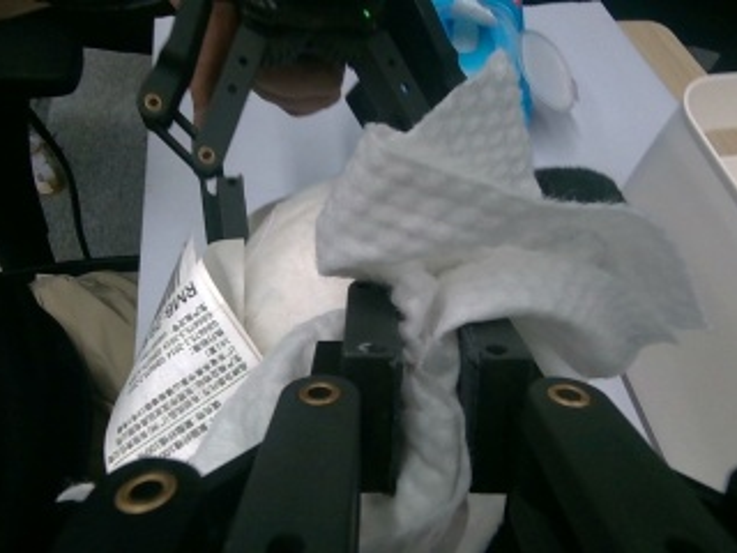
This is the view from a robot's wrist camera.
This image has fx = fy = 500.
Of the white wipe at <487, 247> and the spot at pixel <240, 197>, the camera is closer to the white wipe at <487, 247>.
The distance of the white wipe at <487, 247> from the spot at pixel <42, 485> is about 14.6 inches.
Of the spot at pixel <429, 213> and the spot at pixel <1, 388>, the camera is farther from the spot at pixel <1, 388>.
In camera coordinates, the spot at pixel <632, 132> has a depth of 18.5 inches.
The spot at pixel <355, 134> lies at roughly 17.1 inches from the camera.
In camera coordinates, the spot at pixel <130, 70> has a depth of 59.0 inches.
